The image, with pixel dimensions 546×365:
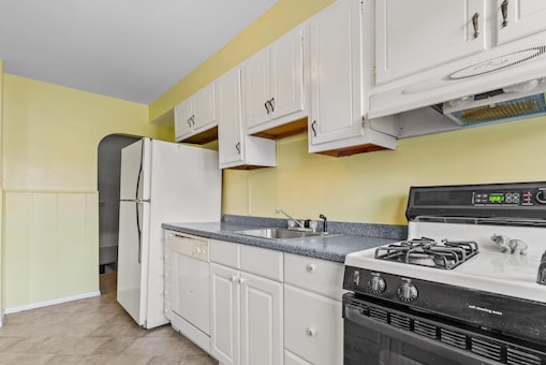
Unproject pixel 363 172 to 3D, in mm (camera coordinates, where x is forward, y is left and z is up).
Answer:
(1796, -566, 59)

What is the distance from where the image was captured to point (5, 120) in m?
3.23

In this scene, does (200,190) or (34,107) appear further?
(34,107)

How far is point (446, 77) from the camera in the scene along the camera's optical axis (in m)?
1.13

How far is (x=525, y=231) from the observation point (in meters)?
1.10

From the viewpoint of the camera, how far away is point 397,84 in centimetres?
132

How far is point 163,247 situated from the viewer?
2.65 metres

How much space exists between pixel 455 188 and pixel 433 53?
1.96ft

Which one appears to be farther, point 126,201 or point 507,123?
point 126,201

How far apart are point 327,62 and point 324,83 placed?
0.11 metres

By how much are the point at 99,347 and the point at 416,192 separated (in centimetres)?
261

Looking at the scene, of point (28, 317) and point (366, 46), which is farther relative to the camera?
point (28, 317)

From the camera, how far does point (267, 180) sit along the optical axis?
8.36 ft

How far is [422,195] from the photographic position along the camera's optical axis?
141 centimetres

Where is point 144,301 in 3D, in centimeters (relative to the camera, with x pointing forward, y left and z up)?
(253, 113, -105)

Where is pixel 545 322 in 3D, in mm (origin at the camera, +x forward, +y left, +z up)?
(622, -629, -324)

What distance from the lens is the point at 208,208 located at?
2.91 metres

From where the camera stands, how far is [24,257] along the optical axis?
10.6ft

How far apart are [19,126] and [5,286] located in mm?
1710

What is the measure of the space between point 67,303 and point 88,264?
464 millimetres

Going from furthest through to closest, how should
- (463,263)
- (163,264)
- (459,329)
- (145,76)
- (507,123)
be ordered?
(145,76)
(163,264)
(507,123)
(463,263)
(459,329)

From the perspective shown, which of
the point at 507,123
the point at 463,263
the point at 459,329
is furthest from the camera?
the point at 507,123

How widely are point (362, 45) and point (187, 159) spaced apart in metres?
1.89
